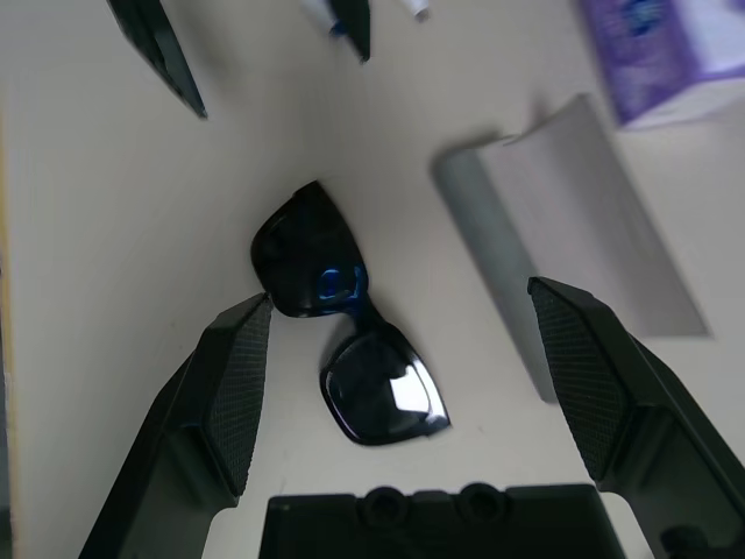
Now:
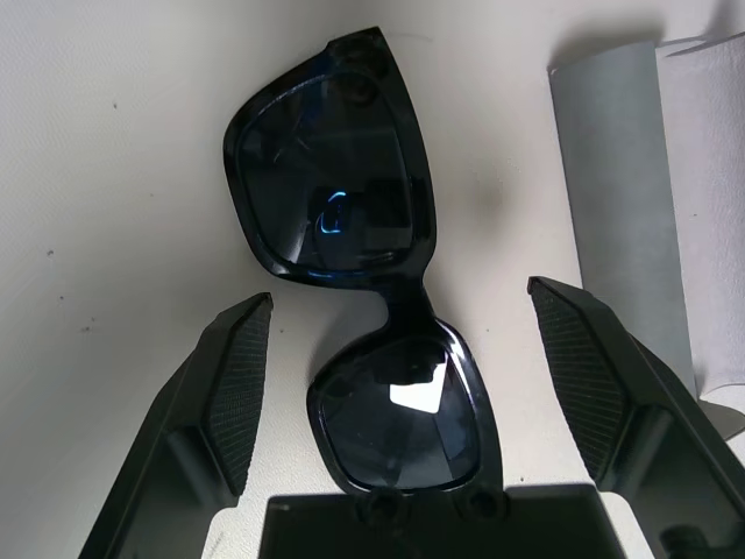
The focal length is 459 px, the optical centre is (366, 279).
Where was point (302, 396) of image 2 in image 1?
[315, 382]
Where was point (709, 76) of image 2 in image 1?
[538, 150]
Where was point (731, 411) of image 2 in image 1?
hidden
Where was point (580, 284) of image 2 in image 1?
[483, 291]
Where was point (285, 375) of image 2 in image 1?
[305, 372]
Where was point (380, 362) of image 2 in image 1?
[360, 353]
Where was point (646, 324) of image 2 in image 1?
[535, 308]
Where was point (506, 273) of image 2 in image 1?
[430, 292]
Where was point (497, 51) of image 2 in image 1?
[395, 169]
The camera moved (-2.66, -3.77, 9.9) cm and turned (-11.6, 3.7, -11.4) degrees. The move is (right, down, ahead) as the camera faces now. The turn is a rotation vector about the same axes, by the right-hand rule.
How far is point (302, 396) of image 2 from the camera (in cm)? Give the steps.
Match in image 1: (315, 382)
Lens distortion: small
Corrected for the turn = (315, 382) rotated by (11.6, -3.7, 11.4) degrees = (276, 274)
Shift in y = 274 − 396 = -122 px
Pixels from centre = 274 − 279 = -5 px
Depth = (focal length × move down − pixels from centre × move ahead) ÷ shift = (459 × (-3.77) − (-5) × 9.9) ÷ (-122) = (-1730.43 − (-49.5)) ÷ (-122) = -1680.93 ÷ (-122) = 13.8 cm
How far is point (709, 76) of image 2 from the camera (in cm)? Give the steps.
Match in image 1: (538, 150)
Lens distortion: small
Corrected for the turn = (538, 150) rotated by (11.6, -3.7, 11.4) degrees = (549, 84)
Shift in x = 549 − 709 = -160 px
Pixels from centre = 549 − 366 = 183 px
Depth = (focal length × move right − pixels from centre × move ahead) ÷ shift = (459 × (-2.66) − 183 × 9.9) ÷ (-160) = (-1220.94 − 1811.7) ÷ (-160) = -3032.64 ÷ (-160) = 19.0 cm
